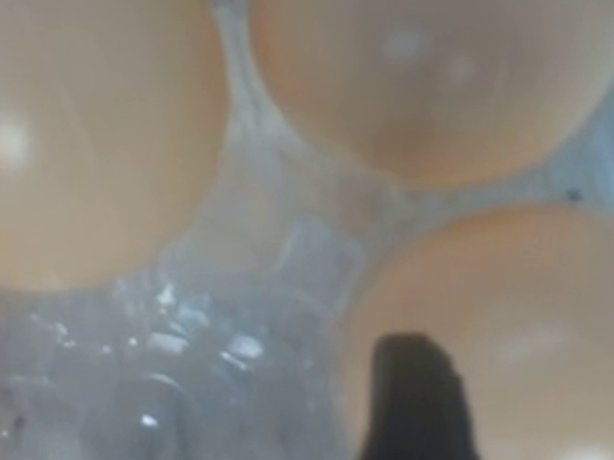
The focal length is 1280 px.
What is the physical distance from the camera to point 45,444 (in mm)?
180

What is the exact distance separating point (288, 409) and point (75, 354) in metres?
0.031

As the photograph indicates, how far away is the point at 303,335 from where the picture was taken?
0.182 m

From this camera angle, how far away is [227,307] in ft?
0.596

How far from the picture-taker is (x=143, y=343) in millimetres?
181

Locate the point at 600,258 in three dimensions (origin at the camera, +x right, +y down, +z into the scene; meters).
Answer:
(0.033, 0.003, 0.150)

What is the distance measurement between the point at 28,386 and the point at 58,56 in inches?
2.51

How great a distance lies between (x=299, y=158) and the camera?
0.177 metres

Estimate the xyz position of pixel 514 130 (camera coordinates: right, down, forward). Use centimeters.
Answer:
(2.3, -1.1, 14.4)

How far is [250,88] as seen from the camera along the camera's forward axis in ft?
0.555

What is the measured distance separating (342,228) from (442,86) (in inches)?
1.70

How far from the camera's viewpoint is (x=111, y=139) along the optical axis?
134mm

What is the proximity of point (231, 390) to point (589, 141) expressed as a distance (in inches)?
2.46

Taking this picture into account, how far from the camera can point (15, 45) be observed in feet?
0.429

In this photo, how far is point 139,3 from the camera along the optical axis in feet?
0.443

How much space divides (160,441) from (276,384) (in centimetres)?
1.8

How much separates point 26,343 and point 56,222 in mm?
47

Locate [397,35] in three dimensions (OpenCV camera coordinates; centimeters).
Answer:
(1.0, -2.1, 13.9)
